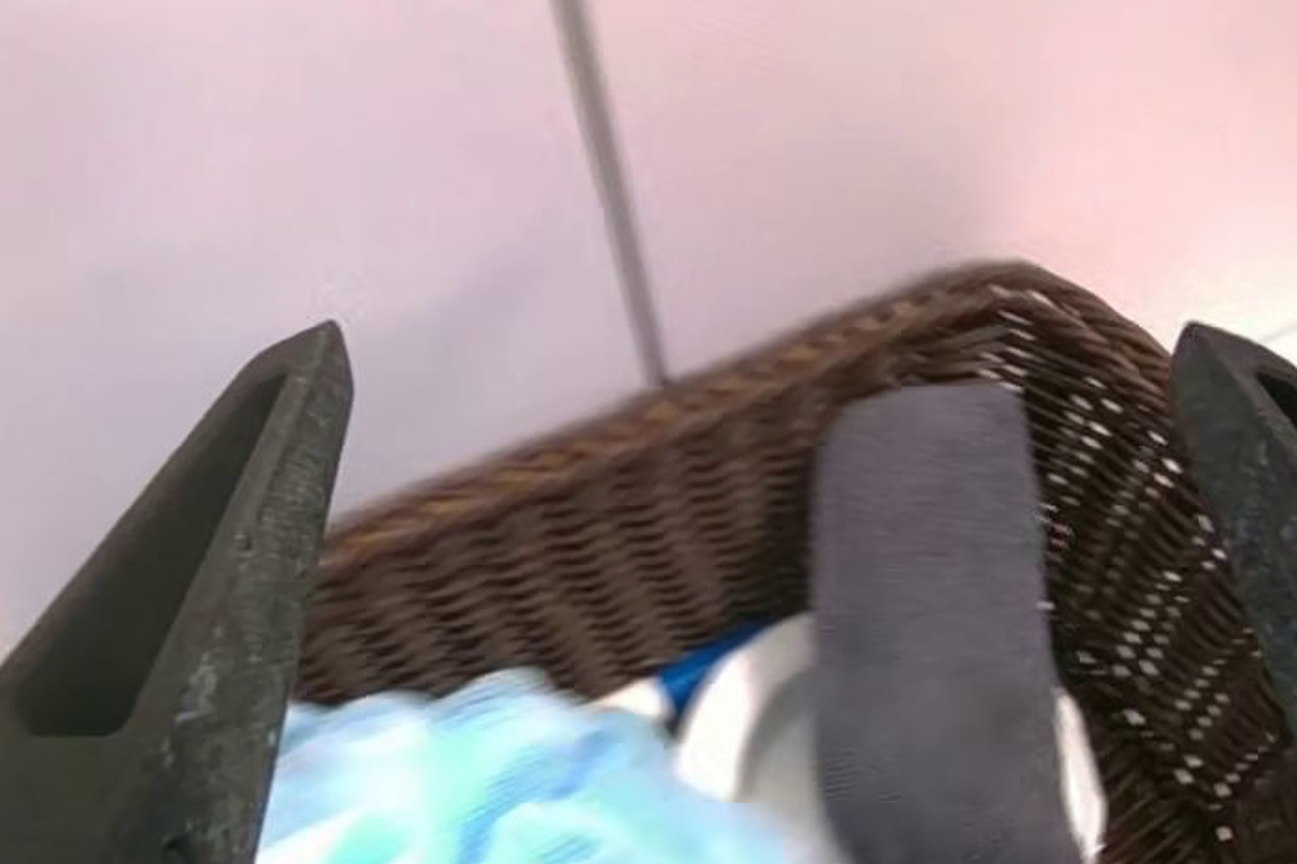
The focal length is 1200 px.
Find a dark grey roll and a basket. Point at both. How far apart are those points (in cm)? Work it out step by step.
Dark grey roll: at (939, 682), depth: about 27.7 cm
Basket: at (593, 552), depth: about 34.3 cm
Difference across the image: about 8.6 cm
Depth difference = 34.3 - 27.7 = 6.6 cm
Straight-line distance = sqrt(difference across the image^2 + depth difference^2) = sqrt(8.6^2 + 6.6^2) = 10.8 cm
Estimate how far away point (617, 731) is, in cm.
26.6
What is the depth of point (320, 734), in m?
0.255
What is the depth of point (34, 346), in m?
0.250
